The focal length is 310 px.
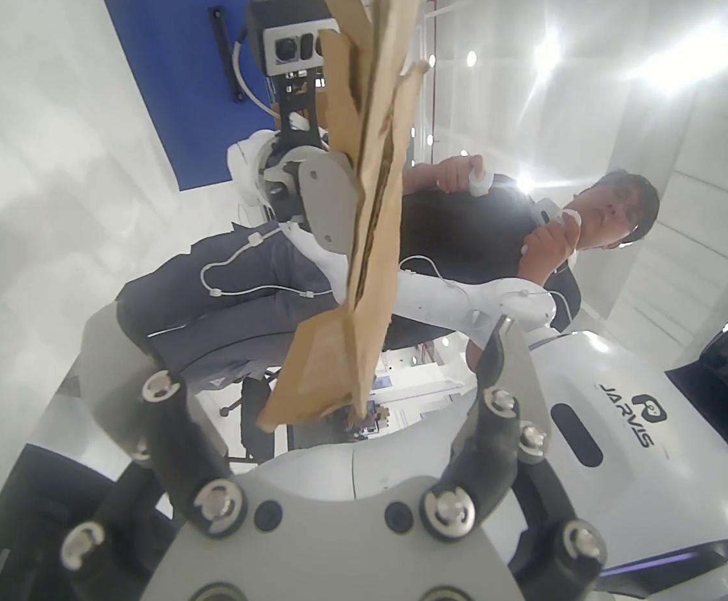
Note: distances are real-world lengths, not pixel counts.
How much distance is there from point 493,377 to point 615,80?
5.78 meters

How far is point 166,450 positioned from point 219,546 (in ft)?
0.08

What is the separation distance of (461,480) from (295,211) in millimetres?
196

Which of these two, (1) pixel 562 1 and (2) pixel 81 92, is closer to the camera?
(2) pixel 81 92

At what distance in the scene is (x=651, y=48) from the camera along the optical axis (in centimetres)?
349.5

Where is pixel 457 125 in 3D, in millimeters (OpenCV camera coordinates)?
(1875, -3536, 6344)

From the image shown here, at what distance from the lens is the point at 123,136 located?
37.4 centimetres

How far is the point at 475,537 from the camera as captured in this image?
0.191 ft

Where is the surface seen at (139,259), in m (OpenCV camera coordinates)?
(-0.289, -0.053, 0.370)

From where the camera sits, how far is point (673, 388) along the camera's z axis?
0.36 m

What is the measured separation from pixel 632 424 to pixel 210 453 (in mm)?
411

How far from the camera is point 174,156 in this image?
512 millimetres

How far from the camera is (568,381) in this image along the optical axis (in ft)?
1.23

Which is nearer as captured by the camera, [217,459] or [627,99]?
[217,459]

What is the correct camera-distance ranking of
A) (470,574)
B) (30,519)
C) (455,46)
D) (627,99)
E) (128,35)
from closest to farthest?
(470,574) < (30,519) < (128,35) < (627,99) < (455,46)

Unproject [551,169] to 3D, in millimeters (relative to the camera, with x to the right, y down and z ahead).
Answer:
(2975, -2077, 5068)

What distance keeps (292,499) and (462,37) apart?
7.56 meters

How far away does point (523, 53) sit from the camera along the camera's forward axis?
478.4 centimetres

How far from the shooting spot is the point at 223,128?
532 mm

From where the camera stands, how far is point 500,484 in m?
0.07

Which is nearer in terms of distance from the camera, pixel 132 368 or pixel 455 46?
pixel 132 368

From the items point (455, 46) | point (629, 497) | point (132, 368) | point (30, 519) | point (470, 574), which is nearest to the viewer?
point (470, 574)

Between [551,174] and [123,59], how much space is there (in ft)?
19.66
